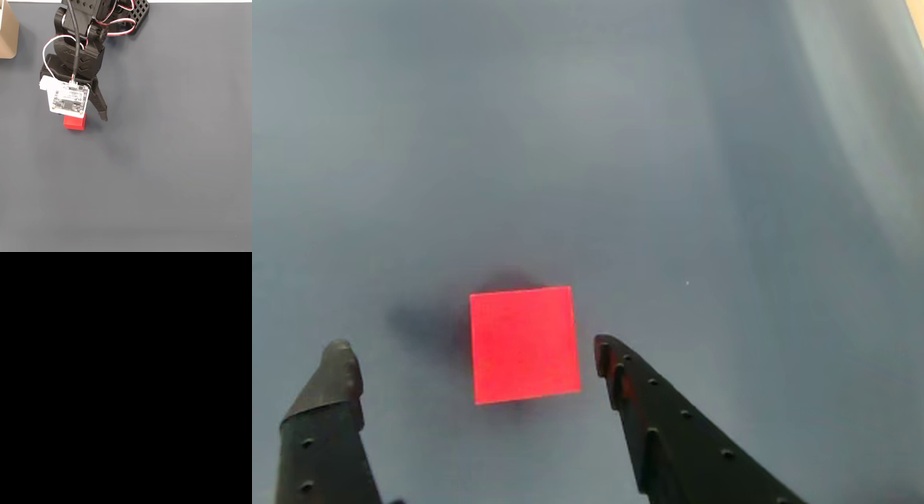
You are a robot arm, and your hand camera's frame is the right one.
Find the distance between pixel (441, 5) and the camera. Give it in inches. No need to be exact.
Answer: 6 inches, roughly.
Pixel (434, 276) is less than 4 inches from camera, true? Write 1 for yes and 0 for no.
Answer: 0
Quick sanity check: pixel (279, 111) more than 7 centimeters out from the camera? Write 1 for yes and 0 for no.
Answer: 1
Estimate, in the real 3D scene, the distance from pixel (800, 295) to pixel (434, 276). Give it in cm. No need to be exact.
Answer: That's roughly 18 centimeters.
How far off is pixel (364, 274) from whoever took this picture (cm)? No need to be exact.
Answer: About 14 centimeters from the camera.
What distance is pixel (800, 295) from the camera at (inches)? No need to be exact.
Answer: About 8 inches from the camera.
